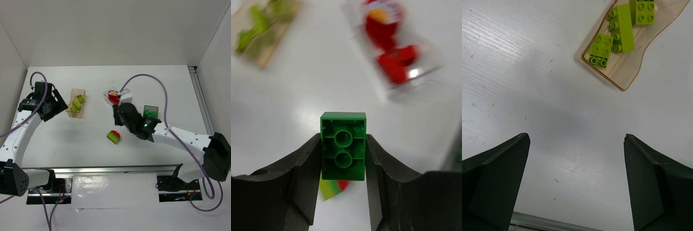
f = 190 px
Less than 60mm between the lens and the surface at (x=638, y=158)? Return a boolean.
false
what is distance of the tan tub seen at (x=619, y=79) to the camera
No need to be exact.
323mm from the camera.
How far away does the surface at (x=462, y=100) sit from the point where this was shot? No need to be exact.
274mm or so.
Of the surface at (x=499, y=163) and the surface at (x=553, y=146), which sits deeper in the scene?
That would be the surface at (x=553, y=146).
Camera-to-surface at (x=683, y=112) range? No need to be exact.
Depth: 376mm.
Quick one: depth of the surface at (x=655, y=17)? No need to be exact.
307mm from the camera.
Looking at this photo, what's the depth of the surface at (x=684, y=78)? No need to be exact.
355mm.
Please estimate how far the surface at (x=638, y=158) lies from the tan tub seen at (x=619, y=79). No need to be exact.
About 239mm.
